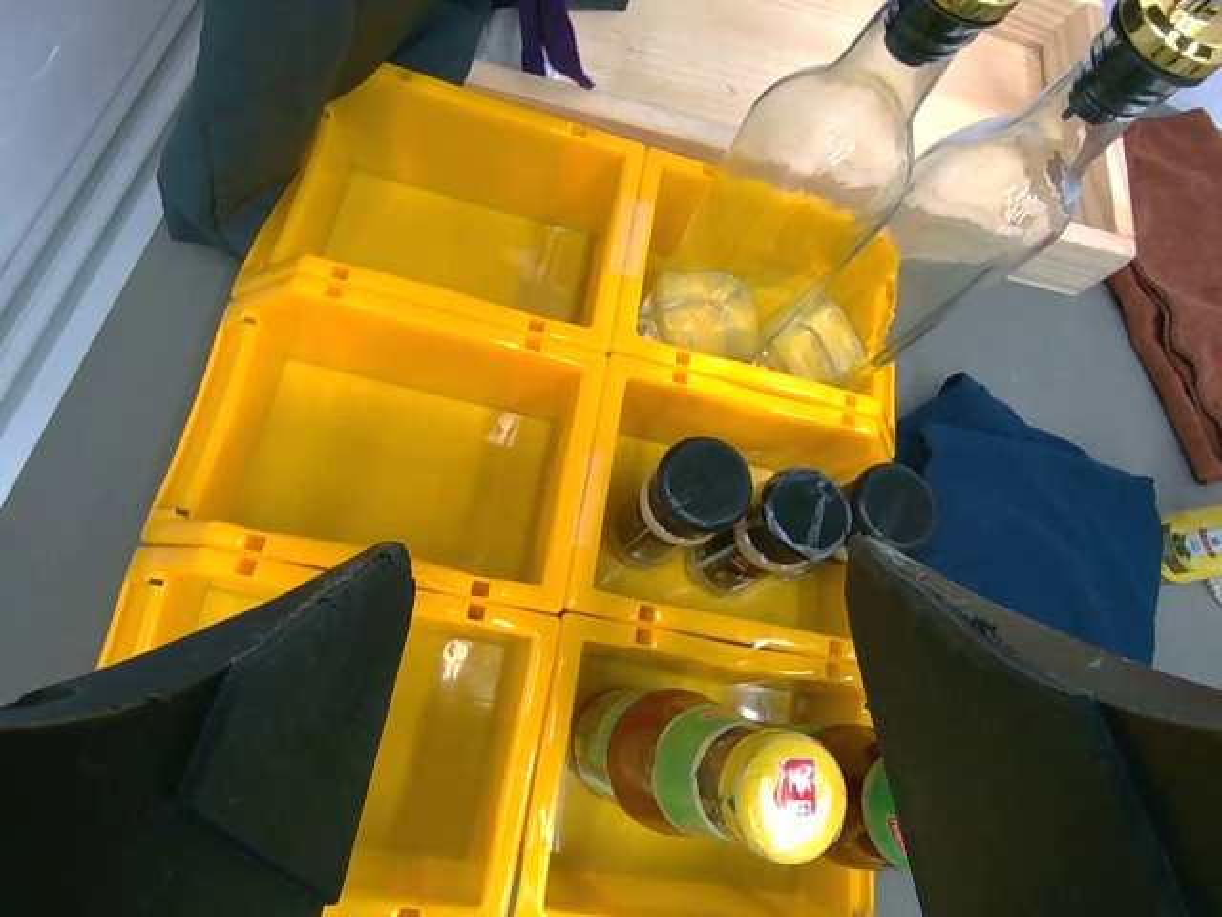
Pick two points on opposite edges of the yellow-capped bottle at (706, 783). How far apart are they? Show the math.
Actual span ≈ 3.9 cm
Opposite edges: (693, 836), (726, 710)
Span in pixels = √((726 − 693)² + (836 − 710)²) = 130 px
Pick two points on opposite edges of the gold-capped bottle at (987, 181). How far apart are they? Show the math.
Actual span ≈ 5.4 cm
Opposite edges: (952, 136), (1040, 249)
Span in pixels = √((1040 − 952)² + (249 − 136)²) = 143 px
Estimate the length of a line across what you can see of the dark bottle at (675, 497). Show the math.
Actual span ≈ 3.6 cm
Opposite edges: (659, 466), (700, 542)
Span in pixels = √((700 − 659)² + (542 − 466)²) = 86 px
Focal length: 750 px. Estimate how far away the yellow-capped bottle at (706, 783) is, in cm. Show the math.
Distance = focal length × actual span ÷ span in pixels = 750 × 3.9 ÷ 130 = 22.5 cm
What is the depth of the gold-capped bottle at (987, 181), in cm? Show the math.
Distance = focal length × actual span ÷ span in pixels = 750 × 5.4 ÷ 143 = 28.3 cm
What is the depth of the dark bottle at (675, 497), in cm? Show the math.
Distance = focal length × actual span ÷ span in pixels = 750 × 3.6 ÷ 86 = 31.4 cm
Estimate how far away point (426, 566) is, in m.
0.300
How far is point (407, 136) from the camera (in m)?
0.389
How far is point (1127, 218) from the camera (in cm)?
49.9
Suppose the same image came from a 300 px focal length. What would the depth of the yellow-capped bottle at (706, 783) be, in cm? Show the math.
Distance = focal length × actual span ÷ span in pixels = 300 × 3.9 ÷ 130 = 9.0 cm
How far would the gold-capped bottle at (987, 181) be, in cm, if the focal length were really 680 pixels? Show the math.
Distance = focal length × actual span ÷ span in pixels = 680 × 5.4 ÷ 143 = 25.7 cm
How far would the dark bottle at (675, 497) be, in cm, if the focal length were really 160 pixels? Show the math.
Distance = focal length × actual span ÷ span in pixels = 160 × 3.6 ÷ 86 = 6.7 cm
